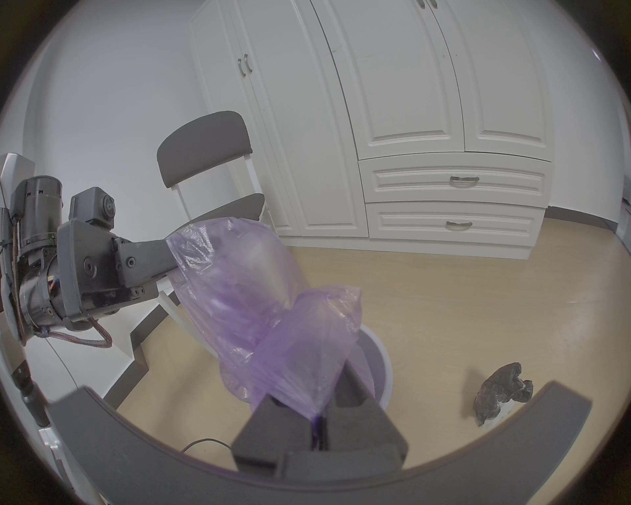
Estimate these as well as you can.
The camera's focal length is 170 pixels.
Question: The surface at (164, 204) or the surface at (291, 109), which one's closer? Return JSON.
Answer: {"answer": "surface at (291, 109)"}

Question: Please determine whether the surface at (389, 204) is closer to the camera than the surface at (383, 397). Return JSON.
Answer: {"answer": false}

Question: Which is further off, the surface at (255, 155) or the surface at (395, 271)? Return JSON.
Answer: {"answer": "surface at (255, 155)"}

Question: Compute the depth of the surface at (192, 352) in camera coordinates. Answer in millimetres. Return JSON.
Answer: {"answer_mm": 567}

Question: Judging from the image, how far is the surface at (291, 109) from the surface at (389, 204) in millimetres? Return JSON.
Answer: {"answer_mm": 581}

